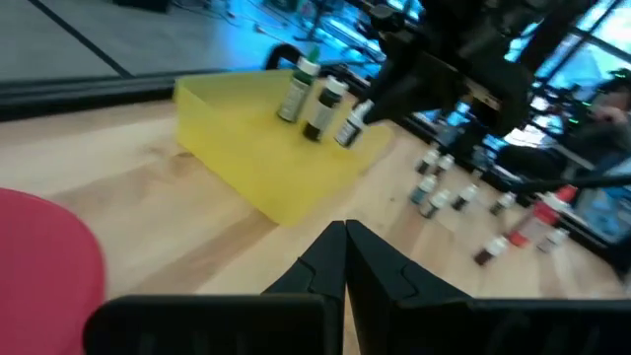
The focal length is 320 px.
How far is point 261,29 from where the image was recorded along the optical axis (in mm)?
4063

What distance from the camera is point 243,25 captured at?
391.3 centimetres

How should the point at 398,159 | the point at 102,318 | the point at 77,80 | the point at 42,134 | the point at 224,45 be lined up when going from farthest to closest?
1. the point at 224,45
2. the point at 77,80
3. the point at 398,159
4. the point at 42,134
5. the point at 102,318

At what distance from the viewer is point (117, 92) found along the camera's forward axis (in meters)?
0.35

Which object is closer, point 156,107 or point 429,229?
point 156,107

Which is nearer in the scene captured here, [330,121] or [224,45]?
[330,121]

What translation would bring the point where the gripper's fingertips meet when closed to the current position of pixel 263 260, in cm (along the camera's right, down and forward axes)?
(-5.7, 5.1, 17.1)

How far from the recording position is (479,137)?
684mm

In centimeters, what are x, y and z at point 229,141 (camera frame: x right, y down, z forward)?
(-8.6, -3.8, 31.2)

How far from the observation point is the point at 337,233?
9.4 cm

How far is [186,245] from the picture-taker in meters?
0.26

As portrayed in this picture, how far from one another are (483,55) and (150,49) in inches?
109.76

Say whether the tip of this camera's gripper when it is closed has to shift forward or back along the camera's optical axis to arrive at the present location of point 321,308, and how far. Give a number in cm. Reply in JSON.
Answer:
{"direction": "back", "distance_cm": 7.5}

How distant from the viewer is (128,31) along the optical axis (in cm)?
253.6

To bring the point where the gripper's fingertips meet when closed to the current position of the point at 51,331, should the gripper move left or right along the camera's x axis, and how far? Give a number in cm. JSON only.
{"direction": "left", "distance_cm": 14.3}

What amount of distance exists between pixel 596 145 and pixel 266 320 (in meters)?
2.58

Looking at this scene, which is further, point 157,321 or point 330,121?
point 330,121

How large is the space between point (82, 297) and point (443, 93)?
0.961 ft

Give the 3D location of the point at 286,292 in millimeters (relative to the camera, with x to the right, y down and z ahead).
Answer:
(-6, 21, 60)

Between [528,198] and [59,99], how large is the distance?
80.8 centimetres

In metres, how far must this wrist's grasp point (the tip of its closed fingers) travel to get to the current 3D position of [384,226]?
0.30

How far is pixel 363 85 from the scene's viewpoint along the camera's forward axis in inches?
32.17

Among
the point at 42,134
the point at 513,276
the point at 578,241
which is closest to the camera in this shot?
the point at 42,134

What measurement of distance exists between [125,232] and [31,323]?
94 mm

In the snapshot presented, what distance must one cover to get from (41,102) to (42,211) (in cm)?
15.2

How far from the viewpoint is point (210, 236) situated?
10.86 inches

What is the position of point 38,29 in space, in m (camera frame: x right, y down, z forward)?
(-1.765, -0.961, 2.006)
